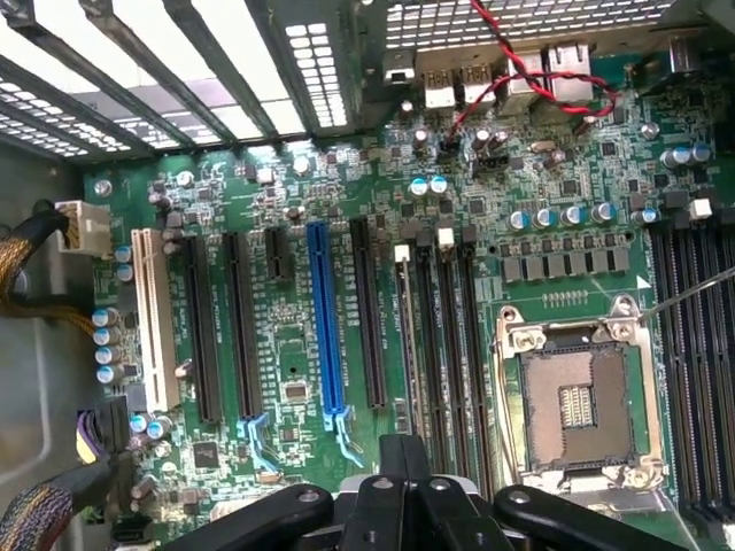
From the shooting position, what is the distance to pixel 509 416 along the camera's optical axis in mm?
218

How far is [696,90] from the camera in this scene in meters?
0.219

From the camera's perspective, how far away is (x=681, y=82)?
210mm

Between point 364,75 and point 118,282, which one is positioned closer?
point 364,75

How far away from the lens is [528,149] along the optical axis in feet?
0.724

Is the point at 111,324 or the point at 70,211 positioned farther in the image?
the point at 111,324

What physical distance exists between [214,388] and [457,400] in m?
0.119

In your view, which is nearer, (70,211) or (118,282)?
(70,211)

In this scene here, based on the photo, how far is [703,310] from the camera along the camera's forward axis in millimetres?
216

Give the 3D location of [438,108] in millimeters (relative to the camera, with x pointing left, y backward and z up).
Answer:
(-33, -208, 80)

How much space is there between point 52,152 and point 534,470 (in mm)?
270

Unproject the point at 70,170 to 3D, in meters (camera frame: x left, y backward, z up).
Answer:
(0.147, -0.223, 0.055)

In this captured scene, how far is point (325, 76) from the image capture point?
6.32 inches

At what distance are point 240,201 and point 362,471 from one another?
0.146 m

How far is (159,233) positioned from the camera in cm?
21.6

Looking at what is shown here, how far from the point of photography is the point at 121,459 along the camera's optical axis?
0.211 metres

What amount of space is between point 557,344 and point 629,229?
0.067 meters

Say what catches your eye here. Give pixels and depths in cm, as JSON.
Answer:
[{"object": "ram", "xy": [407, 344], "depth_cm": 22.0}, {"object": "CPU socket", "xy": [573, 396], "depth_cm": 21.9}]
